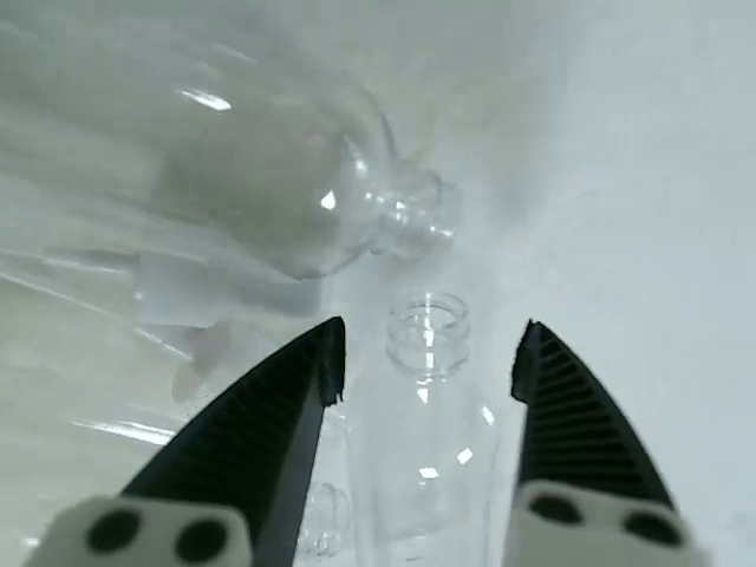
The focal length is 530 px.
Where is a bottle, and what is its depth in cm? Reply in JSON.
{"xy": [423, 437], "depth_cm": 17.4}
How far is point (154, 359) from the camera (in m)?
0.146
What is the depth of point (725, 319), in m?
0.180
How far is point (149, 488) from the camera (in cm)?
8.4
